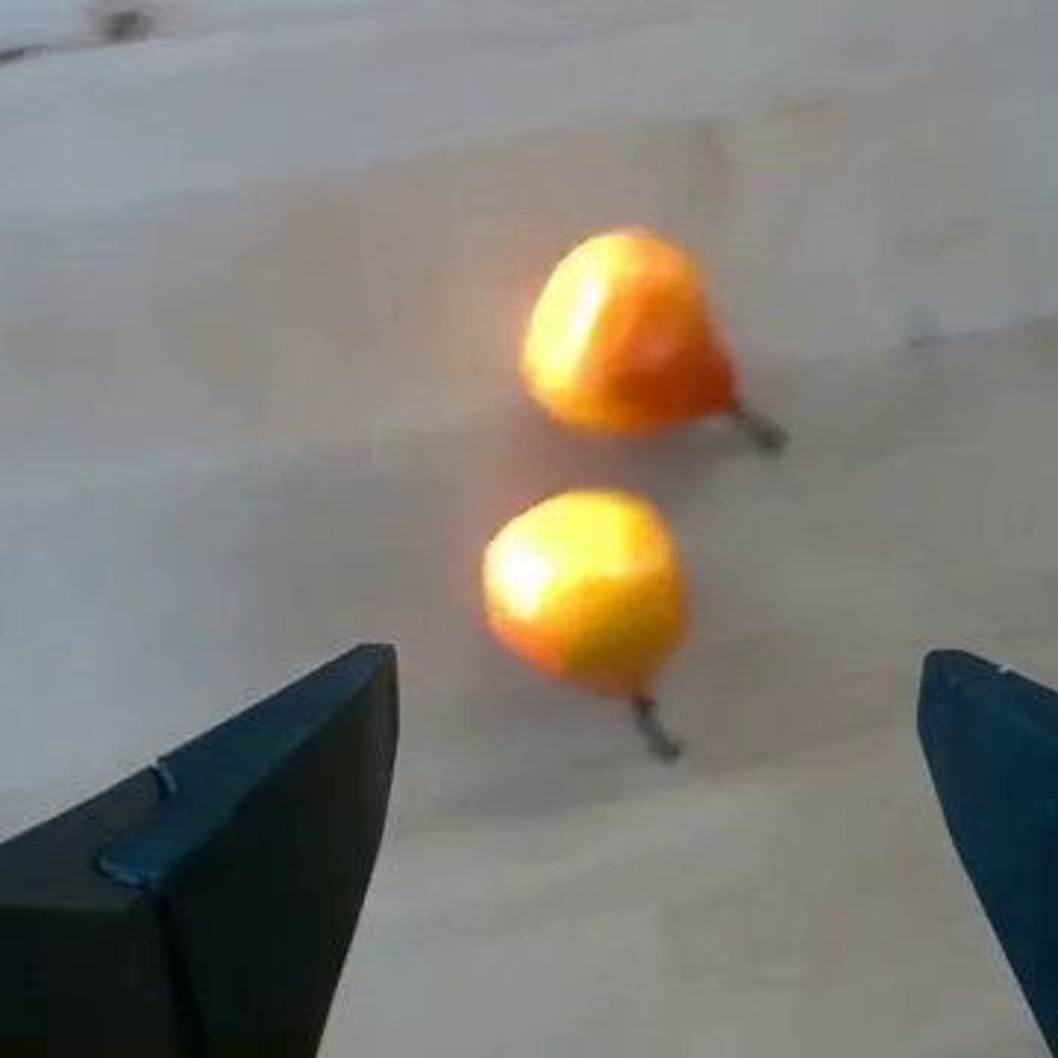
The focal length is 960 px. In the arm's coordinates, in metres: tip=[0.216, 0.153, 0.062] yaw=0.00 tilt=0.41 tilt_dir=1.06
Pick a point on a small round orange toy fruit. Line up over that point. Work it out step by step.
Small round orange toy fruit: at (586, 598)
Where the gripper would land: (593, 667)
Gap right in the image ≈ -0.002 m
Gap up in the image ≈ 0.011 m
Image right, in the arm's axes = (cos(yaw), sin(yaw)) = (cos(0.00), sin(0.00)) = (1.000, 0.000)
Image up, in the arm's axes = (-sin(yaw), cos(yaw)) = (0.000, 1.000)
Move = gap right · image right + gap up · image up = -0.002 · (1.000, 0.000) + 0.011 · (0.000, 1.000) = (-0.002, 0.011) m
Goal = tip + move = (0.216, 0.153) + (-0.002, 0.011) = (0.214, 0.164) m
Distance to move = √((-0.002)² + 0.011²) = 0.011 m
Lined up to begin with (within 0.02 m)? 0.011 < 0.02, so yes
